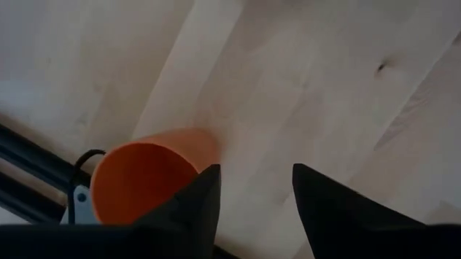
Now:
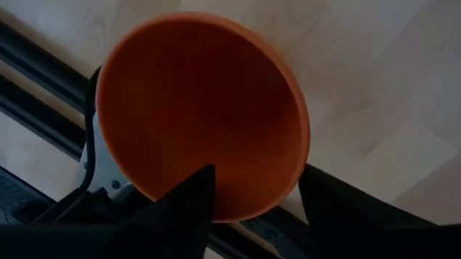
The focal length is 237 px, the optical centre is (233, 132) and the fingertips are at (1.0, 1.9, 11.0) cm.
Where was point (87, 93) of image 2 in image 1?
[72, 176]
